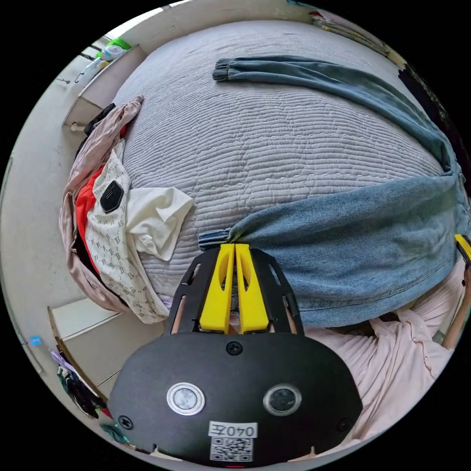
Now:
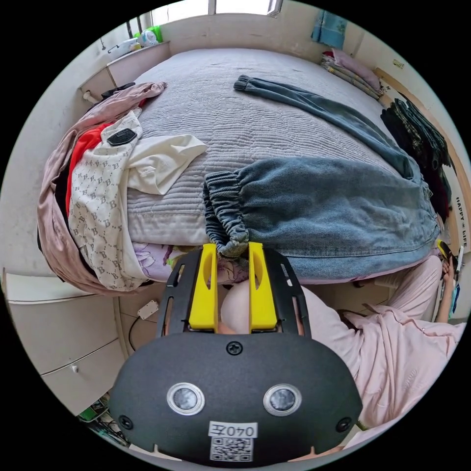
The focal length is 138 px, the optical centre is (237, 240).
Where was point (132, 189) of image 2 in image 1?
[141, 252]
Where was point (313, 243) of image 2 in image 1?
[319, 303]
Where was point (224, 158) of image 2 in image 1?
[215, 214]
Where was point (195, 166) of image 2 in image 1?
[187, 229]
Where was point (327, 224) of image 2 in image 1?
[337, 281]
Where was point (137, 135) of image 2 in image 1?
[124, 191]
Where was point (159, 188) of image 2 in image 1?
[163, 255]
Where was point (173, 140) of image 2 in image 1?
[157, 200]
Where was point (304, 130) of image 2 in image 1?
[319, 128]
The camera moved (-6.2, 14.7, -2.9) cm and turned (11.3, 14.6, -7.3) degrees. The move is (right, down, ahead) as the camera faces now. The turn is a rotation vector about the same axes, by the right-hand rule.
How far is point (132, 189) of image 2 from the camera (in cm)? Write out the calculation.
In image 1: (141, 252)
Lens distortion: too large to triangulate
Depth by eye ≈ 22.9 cm
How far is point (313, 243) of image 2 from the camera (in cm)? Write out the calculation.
In image 1: (319, 303)
Lens distortion: too large to triangulate
Depth by eye ≈ 21.7 cm
